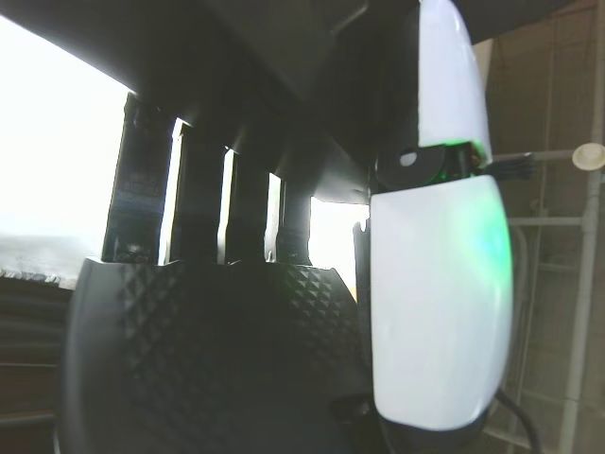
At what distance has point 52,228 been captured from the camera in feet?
0.966

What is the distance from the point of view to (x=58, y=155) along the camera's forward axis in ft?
0.937

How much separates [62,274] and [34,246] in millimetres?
40

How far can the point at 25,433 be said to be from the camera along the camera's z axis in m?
0.380

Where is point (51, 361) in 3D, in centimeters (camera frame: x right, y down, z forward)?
(-29.9, 14.0, 34.0)

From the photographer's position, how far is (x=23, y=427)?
0.374 m

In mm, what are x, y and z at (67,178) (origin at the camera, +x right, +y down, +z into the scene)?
(-240, -67, 296)

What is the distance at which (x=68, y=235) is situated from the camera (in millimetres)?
306

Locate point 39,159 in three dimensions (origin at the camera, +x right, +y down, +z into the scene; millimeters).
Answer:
(-254, -81, 275)

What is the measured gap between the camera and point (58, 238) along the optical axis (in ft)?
0.985

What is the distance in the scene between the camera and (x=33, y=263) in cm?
28.9

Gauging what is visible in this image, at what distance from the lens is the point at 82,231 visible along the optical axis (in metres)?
0.314

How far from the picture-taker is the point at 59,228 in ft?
0.981
